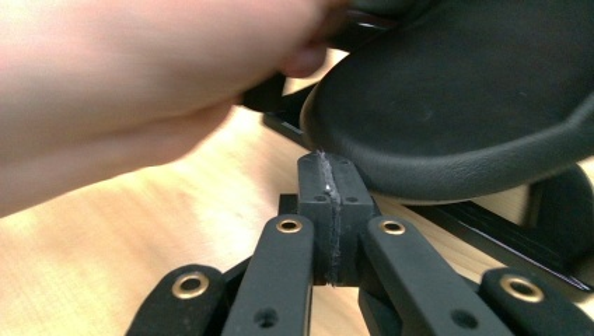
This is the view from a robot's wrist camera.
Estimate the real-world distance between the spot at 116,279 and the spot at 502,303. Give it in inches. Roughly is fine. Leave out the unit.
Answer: 7
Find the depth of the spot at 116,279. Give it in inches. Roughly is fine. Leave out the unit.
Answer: 6
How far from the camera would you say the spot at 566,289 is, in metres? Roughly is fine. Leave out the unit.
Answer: 0.18
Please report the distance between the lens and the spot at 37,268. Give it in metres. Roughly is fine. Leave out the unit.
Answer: 0.16
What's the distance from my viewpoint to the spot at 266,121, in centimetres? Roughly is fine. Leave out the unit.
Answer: 28
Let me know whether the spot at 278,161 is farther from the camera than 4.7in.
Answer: Yes.
